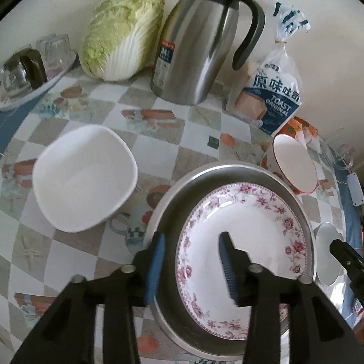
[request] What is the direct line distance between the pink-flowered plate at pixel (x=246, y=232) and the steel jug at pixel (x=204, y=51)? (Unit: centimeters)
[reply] 28.2 cm
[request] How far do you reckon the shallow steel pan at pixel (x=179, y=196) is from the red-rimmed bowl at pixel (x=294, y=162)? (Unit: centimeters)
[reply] 24.6 cm
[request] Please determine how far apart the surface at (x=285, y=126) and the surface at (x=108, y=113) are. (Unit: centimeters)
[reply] 36.8 cm
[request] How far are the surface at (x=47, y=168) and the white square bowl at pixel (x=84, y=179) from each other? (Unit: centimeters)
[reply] 6.1 cm
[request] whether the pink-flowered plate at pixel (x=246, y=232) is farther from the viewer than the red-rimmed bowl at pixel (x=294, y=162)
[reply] no
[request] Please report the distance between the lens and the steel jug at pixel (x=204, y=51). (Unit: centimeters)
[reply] 21.9 cm
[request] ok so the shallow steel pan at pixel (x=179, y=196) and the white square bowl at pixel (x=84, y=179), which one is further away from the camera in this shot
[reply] the white square bowl
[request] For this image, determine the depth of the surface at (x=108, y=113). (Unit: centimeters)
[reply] 26.0 cm
